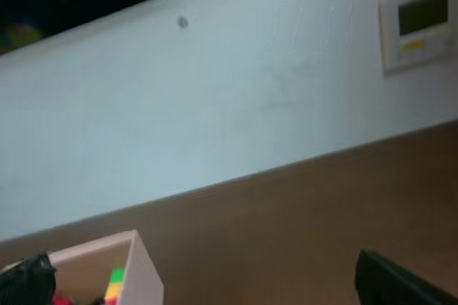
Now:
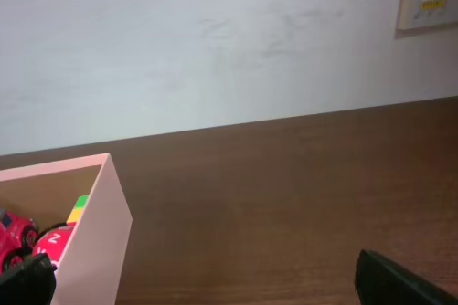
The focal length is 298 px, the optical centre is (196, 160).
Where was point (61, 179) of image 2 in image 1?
[96, 257]
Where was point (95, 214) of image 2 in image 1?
[131, 292]
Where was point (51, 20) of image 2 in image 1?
[72, 107]
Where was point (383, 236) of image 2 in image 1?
hidden
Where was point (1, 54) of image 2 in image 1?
[30, 141]
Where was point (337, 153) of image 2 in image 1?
[349, 195]
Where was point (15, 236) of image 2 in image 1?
out of view
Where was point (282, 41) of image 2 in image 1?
[280, 96]
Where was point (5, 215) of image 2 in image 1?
hidden
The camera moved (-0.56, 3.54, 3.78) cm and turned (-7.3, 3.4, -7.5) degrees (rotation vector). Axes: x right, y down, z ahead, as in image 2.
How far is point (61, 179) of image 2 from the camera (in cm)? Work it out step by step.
In image 1: (96, 257)
Lens distortion: small
With the camera's turn undone = (96, 257) rotated by (7.3, -3.4, 7.5) degrees = (70, 204)
Shift in y = 204 - 179 = 25 px
Pixels from centre = 204 - 160 = 44 px
Depth = (focal length × move down - pixels from centre × move ahead) / shift = (298 × 3.54 - 44 × 3.78) / 25 = (1054.92 - 166.32) / 25 = 888.6 / 25 = 35.5 cm
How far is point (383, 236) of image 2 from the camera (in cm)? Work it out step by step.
In image 1: hidden, so can't triangulate
Depth ≈ 30.6 cm
